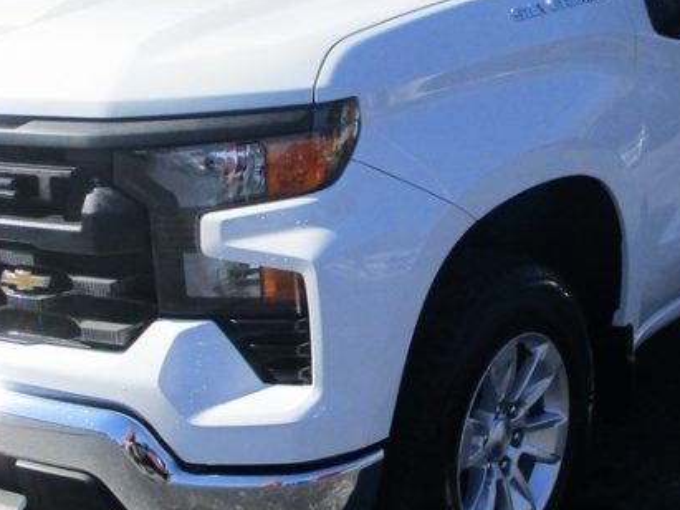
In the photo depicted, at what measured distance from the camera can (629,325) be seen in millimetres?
3744

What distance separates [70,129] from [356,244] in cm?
57

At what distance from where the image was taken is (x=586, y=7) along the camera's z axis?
3.39 m

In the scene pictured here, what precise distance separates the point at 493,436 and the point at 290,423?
784 millimetres

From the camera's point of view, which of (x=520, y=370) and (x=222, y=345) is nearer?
(x=222, y=345)

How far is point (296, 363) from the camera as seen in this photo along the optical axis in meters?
2.67

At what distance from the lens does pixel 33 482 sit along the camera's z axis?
8.99 ft

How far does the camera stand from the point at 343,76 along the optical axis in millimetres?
2673

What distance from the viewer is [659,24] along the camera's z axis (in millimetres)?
3661

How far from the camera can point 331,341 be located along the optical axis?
2652 millimetres

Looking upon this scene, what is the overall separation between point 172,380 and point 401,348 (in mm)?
462

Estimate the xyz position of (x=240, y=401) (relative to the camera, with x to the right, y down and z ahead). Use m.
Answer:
(-0.18, 0.27, 2.64)

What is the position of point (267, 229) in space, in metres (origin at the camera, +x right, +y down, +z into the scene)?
(-0.13, -0.05, 2.60)

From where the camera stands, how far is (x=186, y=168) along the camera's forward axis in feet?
8.63

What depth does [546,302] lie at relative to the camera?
10.7 feet

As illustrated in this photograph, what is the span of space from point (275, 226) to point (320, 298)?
0.16 meters

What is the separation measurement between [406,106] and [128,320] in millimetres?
680

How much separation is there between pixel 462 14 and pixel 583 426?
115 cm

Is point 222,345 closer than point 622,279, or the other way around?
point 222,345

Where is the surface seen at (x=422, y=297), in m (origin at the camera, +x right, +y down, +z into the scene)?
(0.16, 0.08, 2.83)
